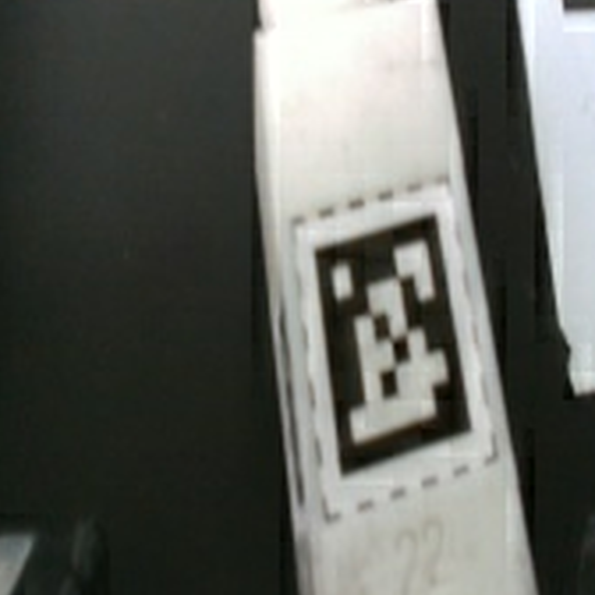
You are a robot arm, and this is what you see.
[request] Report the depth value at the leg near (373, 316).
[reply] 0.083 meters
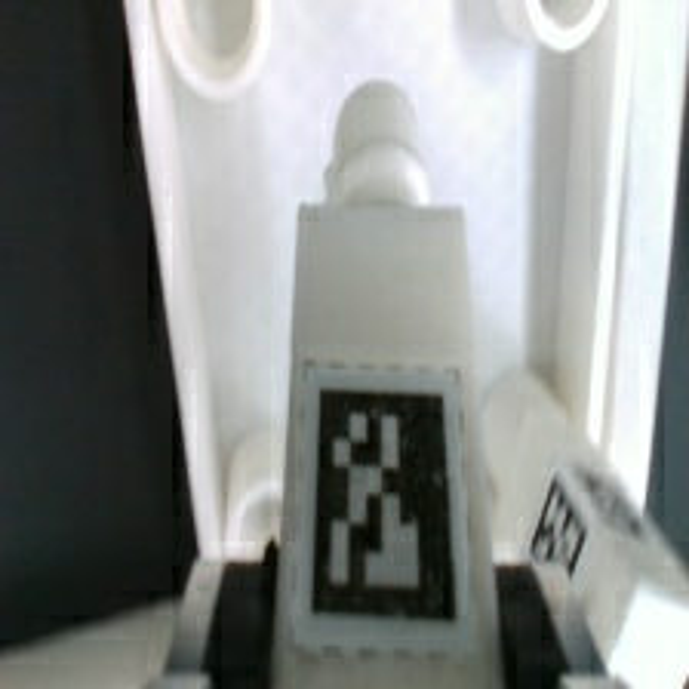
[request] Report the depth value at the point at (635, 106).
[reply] 0.176 meters
